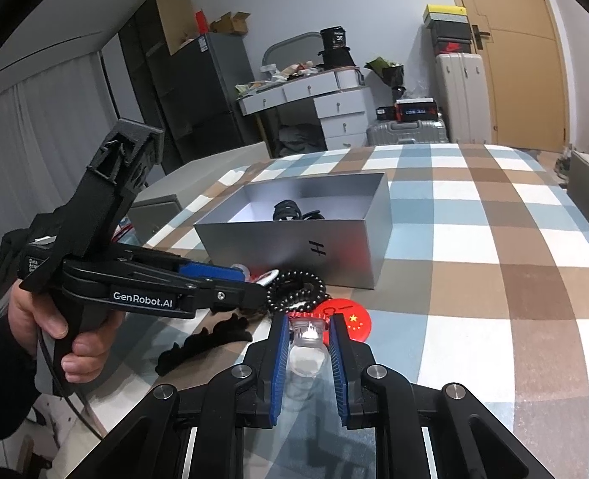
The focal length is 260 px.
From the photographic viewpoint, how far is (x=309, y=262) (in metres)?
0.216

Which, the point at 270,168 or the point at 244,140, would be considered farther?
the point at 244,140

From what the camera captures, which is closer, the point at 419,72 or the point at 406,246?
the point at 406,246

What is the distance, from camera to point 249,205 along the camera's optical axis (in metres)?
0.335

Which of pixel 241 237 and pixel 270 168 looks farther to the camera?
pixel 270 168

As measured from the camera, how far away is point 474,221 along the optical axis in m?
0.229

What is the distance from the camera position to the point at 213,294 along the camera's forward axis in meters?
0.156

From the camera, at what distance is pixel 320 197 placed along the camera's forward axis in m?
0.285

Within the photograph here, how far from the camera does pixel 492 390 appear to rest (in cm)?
9.6

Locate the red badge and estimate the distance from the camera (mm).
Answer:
(355, 319), 171 mm

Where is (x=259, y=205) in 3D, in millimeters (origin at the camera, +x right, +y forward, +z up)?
(-45, 330, 43)

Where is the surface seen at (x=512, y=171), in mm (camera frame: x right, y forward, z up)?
(348, 301, 118)

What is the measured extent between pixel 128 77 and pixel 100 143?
34.28 inches

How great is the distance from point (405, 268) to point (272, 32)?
2433 mm

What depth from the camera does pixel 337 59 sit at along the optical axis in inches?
56.05

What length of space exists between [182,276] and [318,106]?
5.767ft

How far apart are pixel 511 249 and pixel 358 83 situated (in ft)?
5.659

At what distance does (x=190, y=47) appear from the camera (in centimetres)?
162.0
